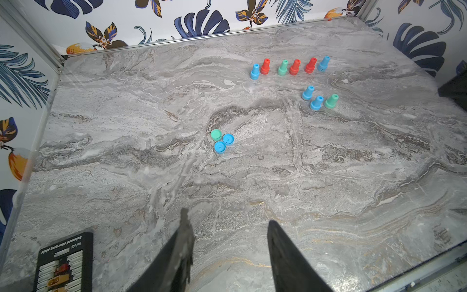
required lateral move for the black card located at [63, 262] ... left
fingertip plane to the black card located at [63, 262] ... 8.0 cm
